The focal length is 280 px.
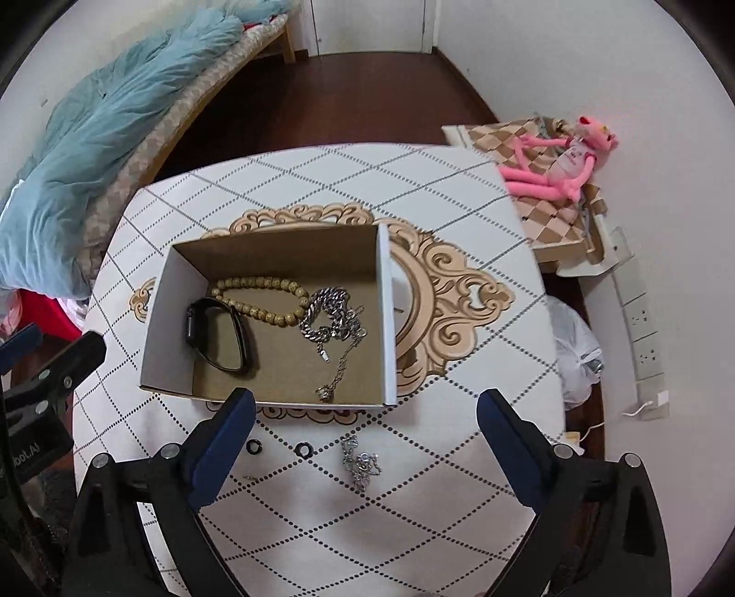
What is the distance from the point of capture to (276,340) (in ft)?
0.764

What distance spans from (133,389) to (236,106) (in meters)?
1.690

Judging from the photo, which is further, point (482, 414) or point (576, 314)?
point (576, 314)

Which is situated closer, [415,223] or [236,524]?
[236,524]

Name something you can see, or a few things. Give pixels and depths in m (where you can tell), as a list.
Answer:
- thin pendant necklace (338, 372)
- cardboard box (386, 317): 0.163 m
- table (460, 193): 0.290 m
- small silver chain (362, 462)

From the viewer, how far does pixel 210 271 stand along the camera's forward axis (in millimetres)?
234

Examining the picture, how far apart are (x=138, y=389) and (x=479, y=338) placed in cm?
34.1

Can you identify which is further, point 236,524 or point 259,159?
point 259,159

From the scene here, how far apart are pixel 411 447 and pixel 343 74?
75.80 inches

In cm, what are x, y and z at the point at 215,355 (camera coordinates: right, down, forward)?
(-13.5, 3.9, 22.8)

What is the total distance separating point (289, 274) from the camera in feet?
0.808

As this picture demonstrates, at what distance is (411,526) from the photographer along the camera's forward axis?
176 millimetres

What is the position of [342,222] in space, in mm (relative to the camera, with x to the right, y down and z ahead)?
(-24, -91, 278)

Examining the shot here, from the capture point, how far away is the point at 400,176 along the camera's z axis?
0.987ft

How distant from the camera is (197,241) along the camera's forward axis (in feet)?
0.637

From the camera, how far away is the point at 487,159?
31.4 cm

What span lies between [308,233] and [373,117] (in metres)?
1.200

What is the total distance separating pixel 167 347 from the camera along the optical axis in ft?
0.615
